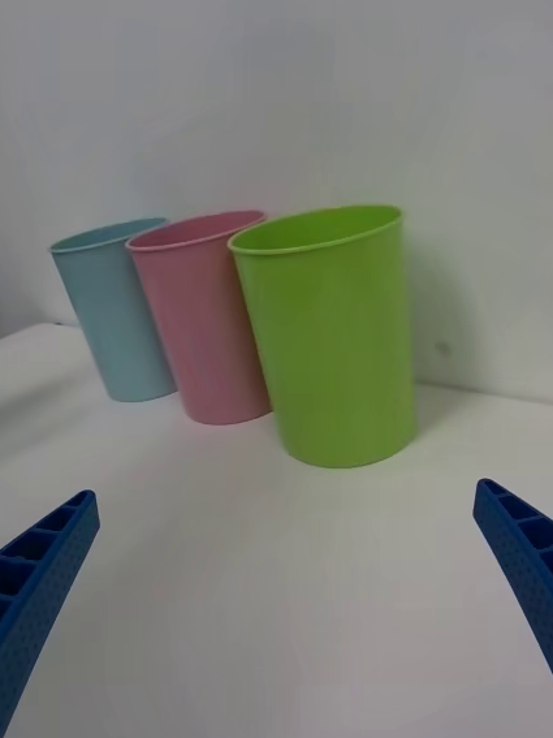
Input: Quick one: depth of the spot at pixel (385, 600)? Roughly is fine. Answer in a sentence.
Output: I'd say 37 centimeters.
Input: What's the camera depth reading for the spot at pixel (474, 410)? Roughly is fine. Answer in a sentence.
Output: The depth is 55 centimeters.
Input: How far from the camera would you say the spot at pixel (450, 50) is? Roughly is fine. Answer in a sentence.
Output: The depth is 44 centimeters.
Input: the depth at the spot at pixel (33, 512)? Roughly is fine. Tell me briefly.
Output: Roughly 54 centimeters from the viewpoint.
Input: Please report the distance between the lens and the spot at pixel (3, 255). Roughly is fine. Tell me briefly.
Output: About 113 centimeters.
